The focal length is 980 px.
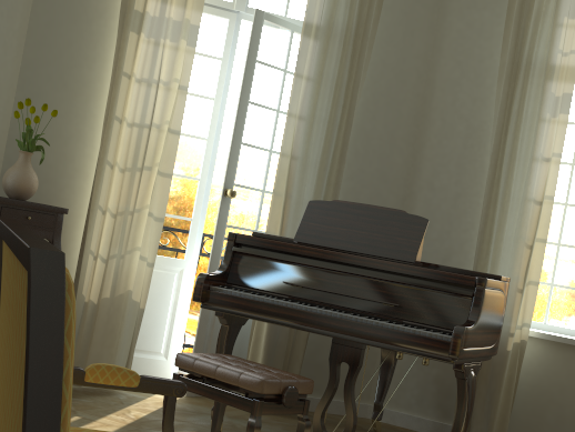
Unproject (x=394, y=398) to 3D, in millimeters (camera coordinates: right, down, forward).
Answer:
(771, 1310, 7045)

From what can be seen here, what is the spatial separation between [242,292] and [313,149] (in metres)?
1.76

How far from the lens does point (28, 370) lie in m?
1.48

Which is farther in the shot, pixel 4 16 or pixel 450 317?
pixel 4 16

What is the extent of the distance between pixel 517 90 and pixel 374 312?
2.41 meters

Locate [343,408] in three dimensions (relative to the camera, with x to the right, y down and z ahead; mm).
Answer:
(403, 1380, 7046)

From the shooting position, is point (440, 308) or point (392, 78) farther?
point (392, 78)

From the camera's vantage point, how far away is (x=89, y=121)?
21.2ft

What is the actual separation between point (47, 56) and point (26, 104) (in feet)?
1.93

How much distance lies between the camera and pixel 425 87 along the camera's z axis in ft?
23.6

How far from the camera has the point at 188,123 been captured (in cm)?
697

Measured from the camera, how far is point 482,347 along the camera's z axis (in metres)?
4.98

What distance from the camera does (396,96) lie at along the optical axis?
7119mm

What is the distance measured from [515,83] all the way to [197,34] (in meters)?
2.19

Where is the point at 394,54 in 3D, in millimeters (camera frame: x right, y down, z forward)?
(774, -1160, 7102)

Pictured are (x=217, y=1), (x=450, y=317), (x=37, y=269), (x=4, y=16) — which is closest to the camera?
(x=37, y=269)

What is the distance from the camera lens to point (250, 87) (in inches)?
267

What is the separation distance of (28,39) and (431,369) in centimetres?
352

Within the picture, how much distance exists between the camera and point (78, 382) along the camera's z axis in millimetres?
2799

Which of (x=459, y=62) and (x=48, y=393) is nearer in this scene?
(x=48, y=393)

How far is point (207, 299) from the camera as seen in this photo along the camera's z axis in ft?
17.4

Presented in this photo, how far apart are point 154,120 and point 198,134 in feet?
2.00

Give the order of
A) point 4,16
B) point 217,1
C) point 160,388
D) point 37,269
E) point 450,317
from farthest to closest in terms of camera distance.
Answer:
point 217,1 > point 4,16 > point 450,317 > point 160,388 > point 37,269
